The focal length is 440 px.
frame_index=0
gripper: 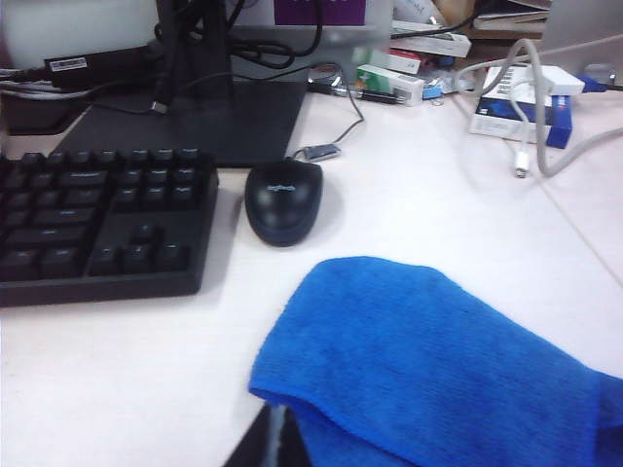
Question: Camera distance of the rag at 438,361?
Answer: Close to 22.0 cm.

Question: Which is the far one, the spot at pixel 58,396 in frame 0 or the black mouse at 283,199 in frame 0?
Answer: The black mouse at 283,199 in frame 0, I'd say.

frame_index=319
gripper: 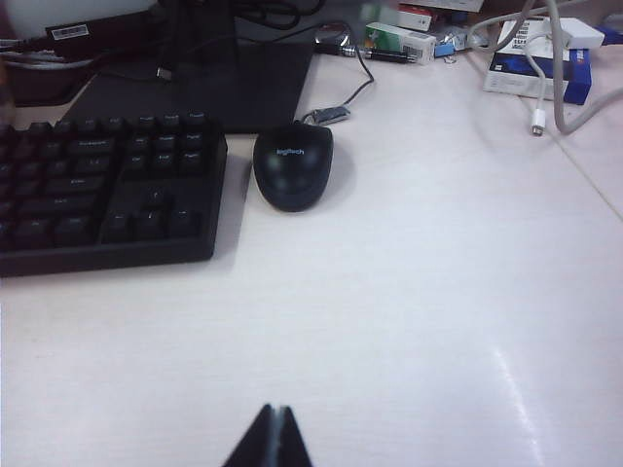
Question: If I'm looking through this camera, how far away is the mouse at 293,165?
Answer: It's roughly 31.3 cm from the lens.

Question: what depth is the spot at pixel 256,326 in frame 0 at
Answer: Estimated at 26.5 cm.

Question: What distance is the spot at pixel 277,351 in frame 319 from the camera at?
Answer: The depth is 23.4 cm.

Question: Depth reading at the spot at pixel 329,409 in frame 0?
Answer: The spot at pixel 329,409 in frame 0 sits about 20.3 cm away.

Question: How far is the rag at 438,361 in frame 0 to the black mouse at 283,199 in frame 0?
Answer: The distance is about 15.7 cm.

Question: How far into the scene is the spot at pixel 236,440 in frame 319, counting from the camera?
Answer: That's 20.0 cm.

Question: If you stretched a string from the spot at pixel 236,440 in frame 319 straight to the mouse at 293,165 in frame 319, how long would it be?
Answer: I get 18.2 cm.

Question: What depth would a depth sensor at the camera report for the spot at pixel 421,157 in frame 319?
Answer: Maybe 37.1 cm.

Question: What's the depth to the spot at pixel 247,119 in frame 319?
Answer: I'd say 41.2 cm.

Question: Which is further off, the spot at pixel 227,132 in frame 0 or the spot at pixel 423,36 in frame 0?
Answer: The more distant is the spot at pixel 423,36 in frame 0.

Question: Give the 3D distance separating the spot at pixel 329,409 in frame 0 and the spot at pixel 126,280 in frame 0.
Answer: That's roughly 14.4 cm.

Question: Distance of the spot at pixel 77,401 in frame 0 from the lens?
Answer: Depth: 22.6 cm.

